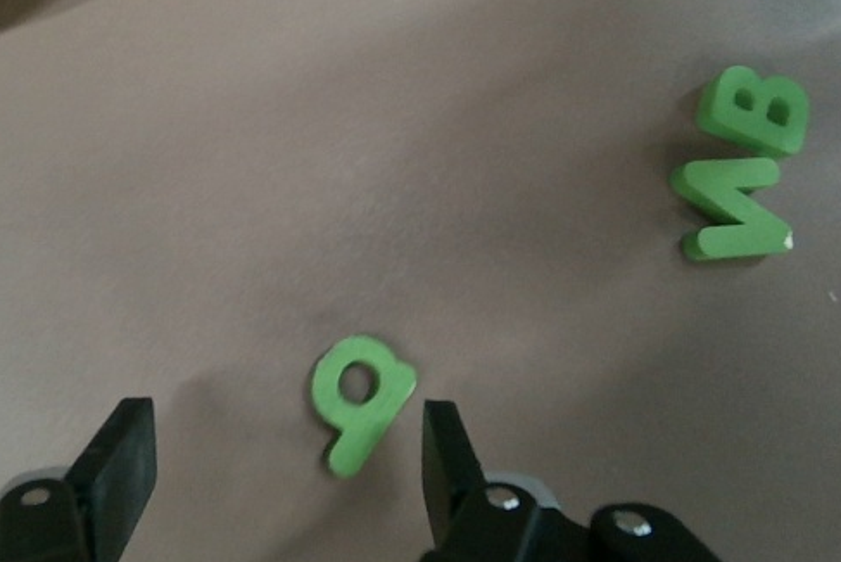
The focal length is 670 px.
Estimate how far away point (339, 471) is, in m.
0.166
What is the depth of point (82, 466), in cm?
12.4
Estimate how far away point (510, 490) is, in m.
0.113
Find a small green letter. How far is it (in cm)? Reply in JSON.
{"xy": [363, 422], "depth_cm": 16.9}
